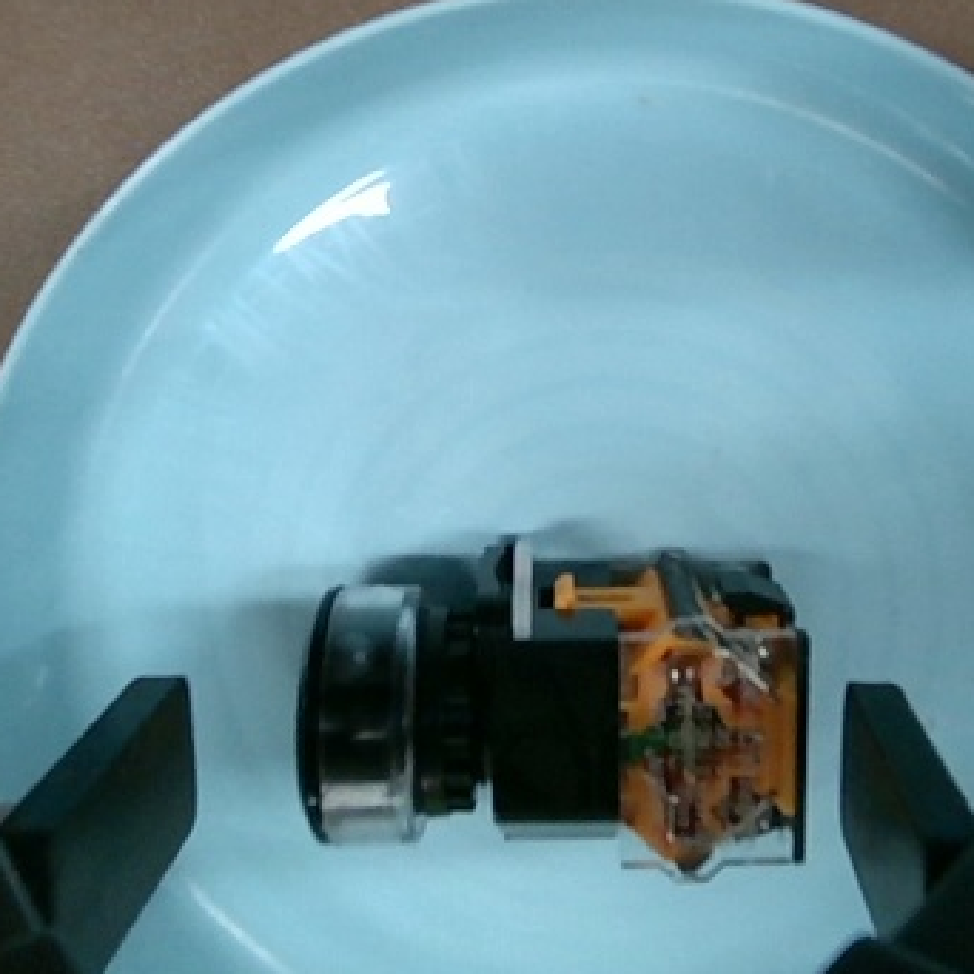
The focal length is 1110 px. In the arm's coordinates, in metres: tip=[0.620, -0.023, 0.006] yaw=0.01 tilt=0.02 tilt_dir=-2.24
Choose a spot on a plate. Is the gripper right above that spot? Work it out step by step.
Plate: at (599, 269)
Going straight down, the gripper lands at: (518, 742)
Offset right in the image: about 0.014 m
Offset up in the image: about 0.071 m
Image right, in the arm's axes = (cos(yaw), sin(yaw)) = (cos(0.01), sin(0.01)) = (1.000, 0.010)
Image up, in the arm's axes = (-sin(yaw), cos(yaw)) = (-0.010, 1.000)
Move = offset right * image right + offset up * image up = 0.014 * (1.000, 0.010) + 0.071 * (-0.010, 1.000) = (0.013, 0.071) m
Goal = tip + move = (0.620, -0.023) + (0.013, 0.071) = (0.633, 0.048) m
Length of the move = sqrt(0.013^2 + 0.071^2) = 0.072 m
Lined up (within 0.02 m)? 0.072 >= 0.02, so no
